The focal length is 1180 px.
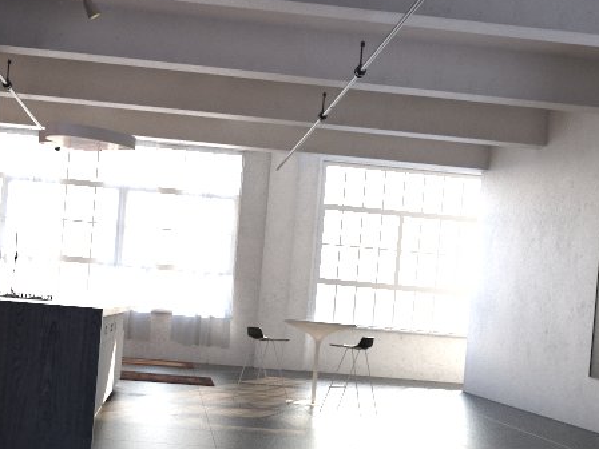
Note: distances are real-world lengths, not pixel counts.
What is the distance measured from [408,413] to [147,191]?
883cm

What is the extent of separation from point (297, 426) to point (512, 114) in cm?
665

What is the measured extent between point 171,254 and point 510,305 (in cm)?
670

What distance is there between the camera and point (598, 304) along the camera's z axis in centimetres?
1309

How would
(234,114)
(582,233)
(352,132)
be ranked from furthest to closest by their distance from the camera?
(352,132) > (234,114) > (582,233)

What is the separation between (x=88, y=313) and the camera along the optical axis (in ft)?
22.6

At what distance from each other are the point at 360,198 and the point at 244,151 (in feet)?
7.37

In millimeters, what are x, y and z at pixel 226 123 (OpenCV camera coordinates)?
(-1107, -1512, 18091)

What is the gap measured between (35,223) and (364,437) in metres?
11.6

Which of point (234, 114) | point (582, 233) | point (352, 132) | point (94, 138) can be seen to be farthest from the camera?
point (352, 132)

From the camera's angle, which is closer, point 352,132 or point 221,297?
point 352,132

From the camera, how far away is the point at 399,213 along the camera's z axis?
2138cm

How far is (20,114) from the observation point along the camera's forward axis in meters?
17.8

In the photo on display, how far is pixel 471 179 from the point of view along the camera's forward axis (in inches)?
849

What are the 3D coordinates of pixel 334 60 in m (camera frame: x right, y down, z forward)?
(0.36, -1.69, 12.48)

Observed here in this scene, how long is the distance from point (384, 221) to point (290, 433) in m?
11.7

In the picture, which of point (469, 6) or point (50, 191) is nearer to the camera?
point (469, 6)

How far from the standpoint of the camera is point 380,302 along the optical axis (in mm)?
21248

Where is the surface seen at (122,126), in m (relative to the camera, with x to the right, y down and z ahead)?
(-2.66, -1.46, 17.93)

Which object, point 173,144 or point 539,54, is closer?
point 539,54

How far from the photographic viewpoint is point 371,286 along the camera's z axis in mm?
21229

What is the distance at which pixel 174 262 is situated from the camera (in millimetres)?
20718

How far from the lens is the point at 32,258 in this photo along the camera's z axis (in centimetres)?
2026
